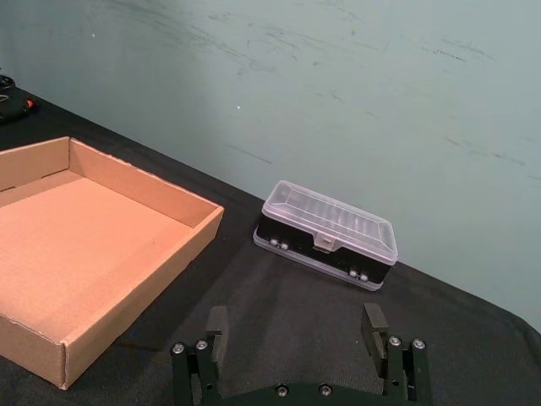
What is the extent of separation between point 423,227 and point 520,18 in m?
0.381

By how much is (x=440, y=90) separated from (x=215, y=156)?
1.589ft

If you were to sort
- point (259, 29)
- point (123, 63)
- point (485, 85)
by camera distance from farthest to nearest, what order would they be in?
1. point (123, 63)
2. point (259, 29)
3. point (485, 85)

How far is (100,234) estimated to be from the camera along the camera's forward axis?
1.019 feet

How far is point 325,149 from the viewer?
2.263 ft

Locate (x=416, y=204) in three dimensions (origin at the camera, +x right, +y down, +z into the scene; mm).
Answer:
(295, 1, 668)

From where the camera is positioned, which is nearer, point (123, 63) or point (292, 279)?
point (292, 279)

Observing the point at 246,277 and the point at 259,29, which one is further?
the point at 259,29

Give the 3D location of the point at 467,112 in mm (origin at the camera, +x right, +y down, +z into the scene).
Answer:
(347, -159, 578)

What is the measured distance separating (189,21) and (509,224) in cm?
74.9

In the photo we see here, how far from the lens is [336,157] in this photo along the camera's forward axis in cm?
68.9

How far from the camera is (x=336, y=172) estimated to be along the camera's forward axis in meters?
0.699

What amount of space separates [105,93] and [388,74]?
0.666 meters

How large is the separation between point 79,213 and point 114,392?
0.619 ft

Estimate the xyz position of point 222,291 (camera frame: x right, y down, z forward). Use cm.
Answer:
(-4.3, 7.9, 30.0)

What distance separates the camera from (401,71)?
1.939 feet

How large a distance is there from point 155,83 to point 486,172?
0.716 m

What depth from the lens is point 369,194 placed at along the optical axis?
2.275 ft

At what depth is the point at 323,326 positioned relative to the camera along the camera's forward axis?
0.993 feet

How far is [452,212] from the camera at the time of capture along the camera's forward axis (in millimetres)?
649

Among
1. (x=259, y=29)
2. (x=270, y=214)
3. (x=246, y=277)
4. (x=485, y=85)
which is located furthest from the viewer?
(x=259, y=29)

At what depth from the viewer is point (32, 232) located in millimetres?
286

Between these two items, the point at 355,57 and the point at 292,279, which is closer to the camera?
the point at 292,279
